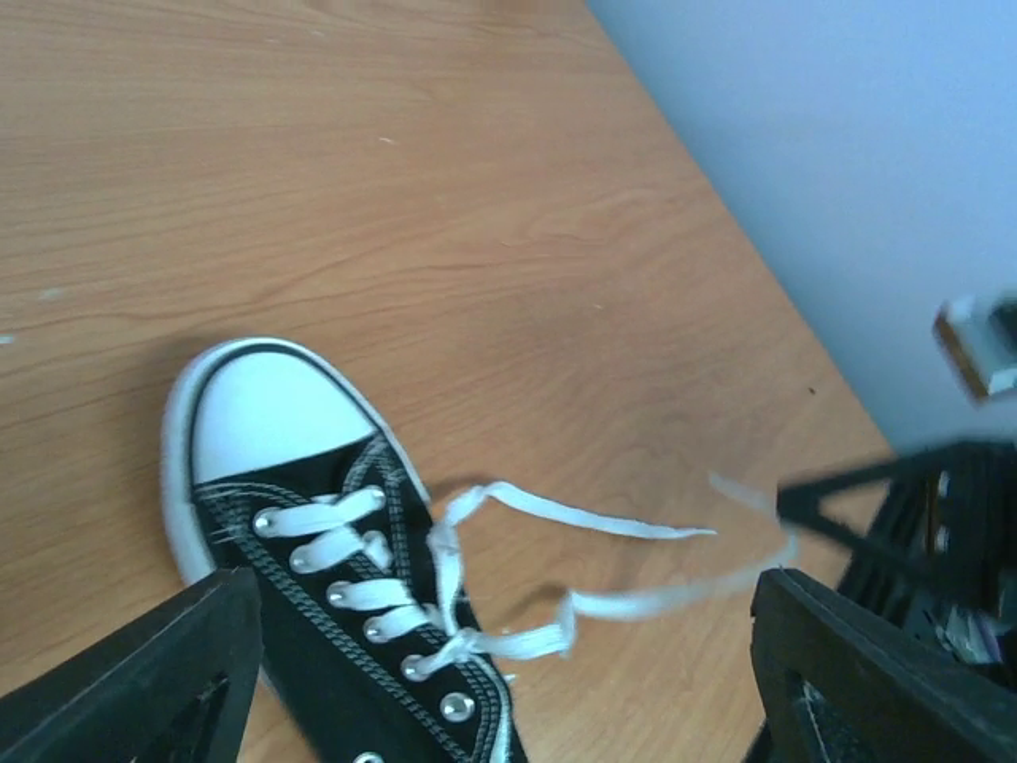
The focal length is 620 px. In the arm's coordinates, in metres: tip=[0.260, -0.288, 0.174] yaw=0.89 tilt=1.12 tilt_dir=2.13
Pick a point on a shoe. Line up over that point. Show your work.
Shoe: pixel (291, 484)
Where the gripper would land: (263, 697)
Error right in the image ~ -0.007 m, after correcting for the viewing angle (in raw pixels, the point is right of the landing spot)
Error up in the image ~ 0.065 m
Image right, in the arm's axes = (cos(yaw), sin(yaw)) = (cos(0.89), sin(0.89)) = (0.629, 0.777)
Image up, in the arm's axes = (-sin(yaw), cos(yaw)) = (-0.777, 0.629)
Move = error right * image right + error up * image up = -0.007 * (0.629, 0.777) + 0.065 * (-0.777, 0.629) = (-0.055, 0.035) m
Goal = tip + move = (0.260, -0.288) + (-0.055, 0.035) = (0.205, -0.253) m
Length of the move = sqrt((-0.055)**2 + 0.035**2) = 0.065 m
Already lined up (within 0.02 m)? 0.065 >= 0.02, so no
